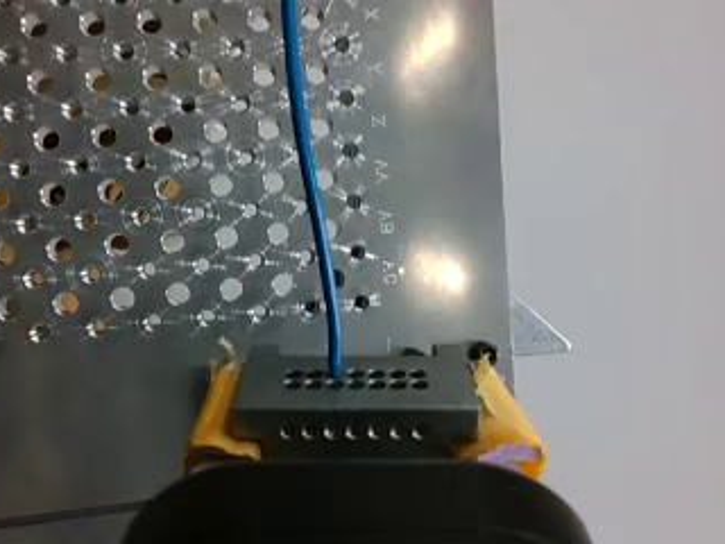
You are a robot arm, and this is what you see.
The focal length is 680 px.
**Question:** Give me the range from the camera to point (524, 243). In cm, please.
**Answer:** 29.7 centimetres.

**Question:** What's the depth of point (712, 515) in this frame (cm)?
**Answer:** 32.0 centimetres.

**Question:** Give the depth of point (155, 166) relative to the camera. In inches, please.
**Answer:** 9.9 inches.

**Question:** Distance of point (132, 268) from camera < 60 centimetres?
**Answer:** Yes.

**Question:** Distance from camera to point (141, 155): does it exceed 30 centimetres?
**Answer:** No.

